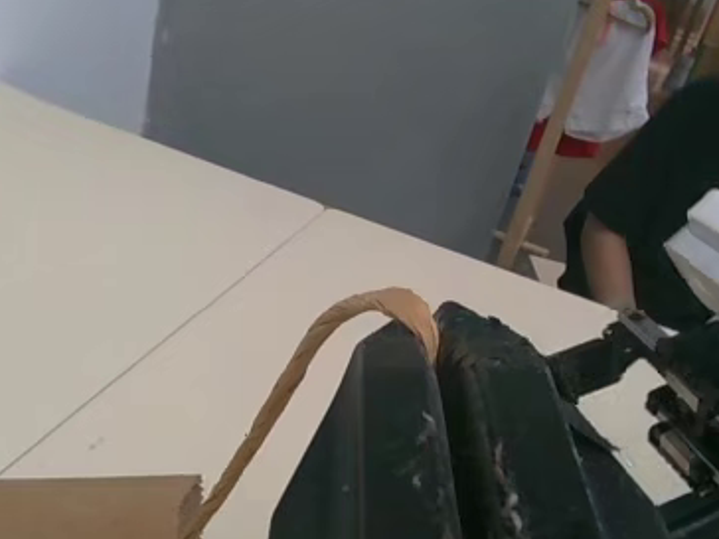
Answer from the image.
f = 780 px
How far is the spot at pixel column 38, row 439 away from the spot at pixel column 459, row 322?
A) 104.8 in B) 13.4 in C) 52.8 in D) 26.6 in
B
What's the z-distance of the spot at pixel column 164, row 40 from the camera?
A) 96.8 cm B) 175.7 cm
A
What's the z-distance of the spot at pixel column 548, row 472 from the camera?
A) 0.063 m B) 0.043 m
A
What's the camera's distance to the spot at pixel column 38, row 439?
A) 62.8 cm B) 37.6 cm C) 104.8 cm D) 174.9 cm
B
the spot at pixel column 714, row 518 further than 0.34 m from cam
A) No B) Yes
A
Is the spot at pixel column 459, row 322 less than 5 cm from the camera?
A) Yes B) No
B
